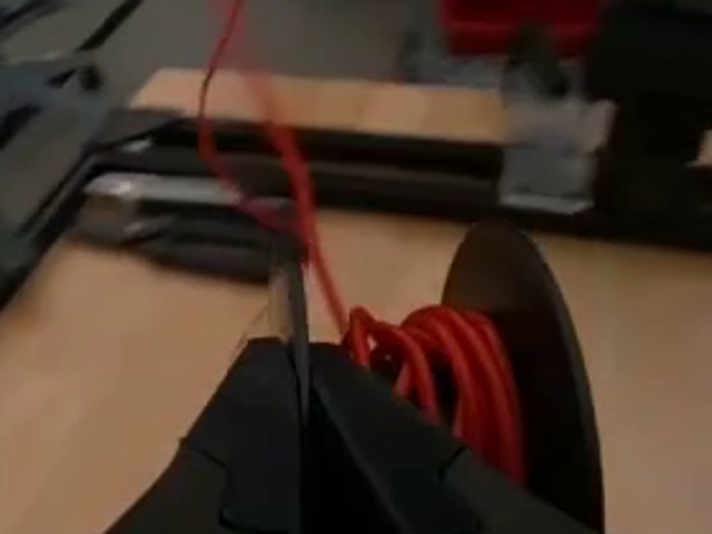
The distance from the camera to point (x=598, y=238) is 540 millimetres.
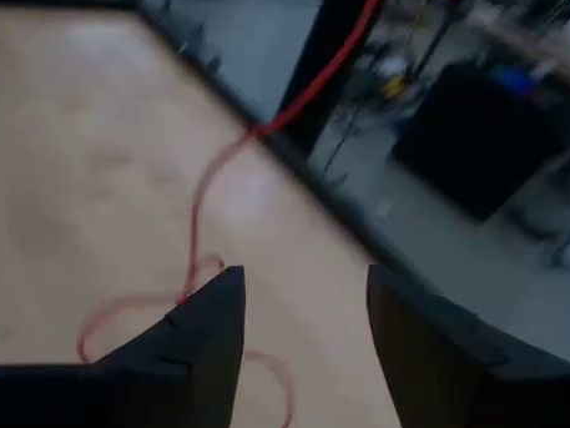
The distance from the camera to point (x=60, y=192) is 362 millimetres.
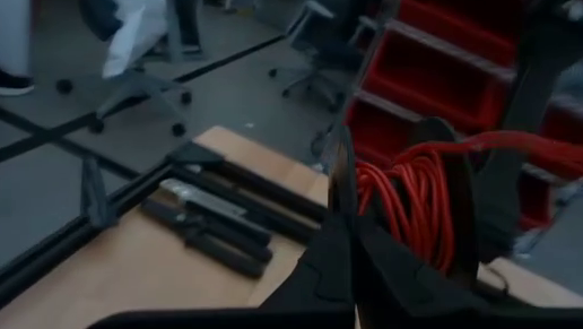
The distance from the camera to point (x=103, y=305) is 329 millimetres.
